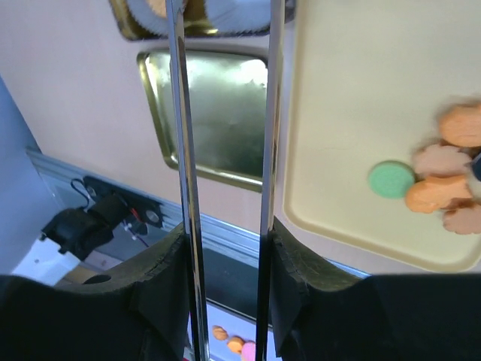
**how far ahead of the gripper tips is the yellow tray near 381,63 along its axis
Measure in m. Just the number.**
0.159

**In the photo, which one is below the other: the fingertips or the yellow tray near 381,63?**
the fingertips

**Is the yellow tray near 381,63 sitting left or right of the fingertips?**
right

